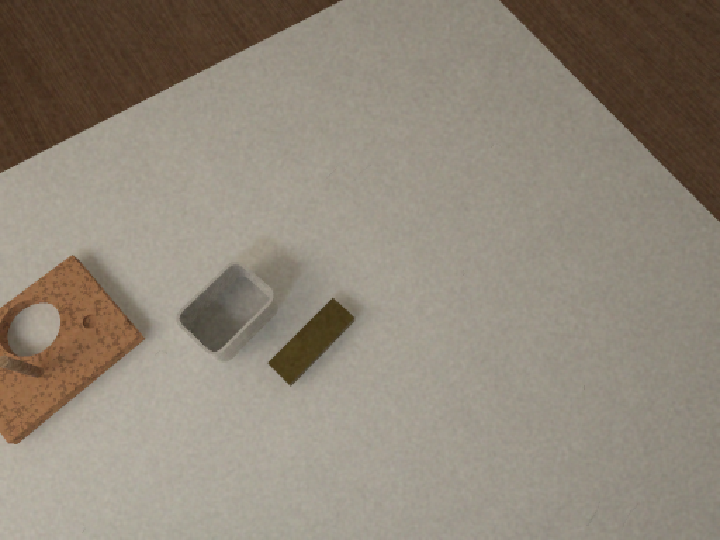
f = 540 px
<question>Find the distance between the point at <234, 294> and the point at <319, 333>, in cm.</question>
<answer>8.1</answer>
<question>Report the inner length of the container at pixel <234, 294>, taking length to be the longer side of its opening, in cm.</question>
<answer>6.3</answer>
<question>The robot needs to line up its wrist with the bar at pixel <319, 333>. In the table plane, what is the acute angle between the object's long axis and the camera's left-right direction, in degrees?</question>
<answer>47</answer>
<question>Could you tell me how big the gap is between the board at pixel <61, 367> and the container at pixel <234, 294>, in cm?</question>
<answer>3.4</answer>
